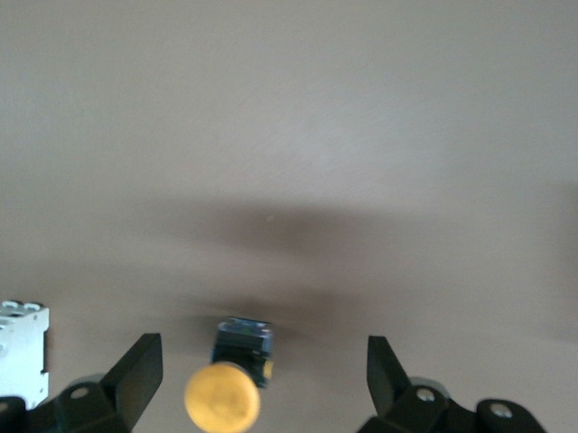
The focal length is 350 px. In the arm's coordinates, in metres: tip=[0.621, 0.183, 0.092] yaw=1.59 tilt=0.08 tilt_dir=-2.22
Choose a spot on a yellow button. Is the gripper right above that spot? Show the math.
Yellow button: at (221, 394)
Where the gripper would land: (283, 291)
Offset right in the image ≈ -0.026 m
Offset up in the image ≈ -0.032 m
Image right, in the arm's axes = (cos(yaw), sin(yaw)) = (cos(1.59), sin(1.59)) = (-0.019, 1.000)
Image up, in the arm's axes = (-sin(yaw), cos(yaw)) = (-1.000, -0.019)
Move = offset right × image right + offset up × image up = -0.026 × (-0.019, 1.000) + (-0.032) × (-1.000, -0.019) = (0.032, -0.025) m
New position = tip + move = (0.621, 0.183) + (0.032, -0.025) = (0.653, 0.158) m
Length of the move = √(0.032² + (-0.025)²) = 0.041 m
Lined up (within 0.02 m)? 0.041 ≥ 0.02, so no
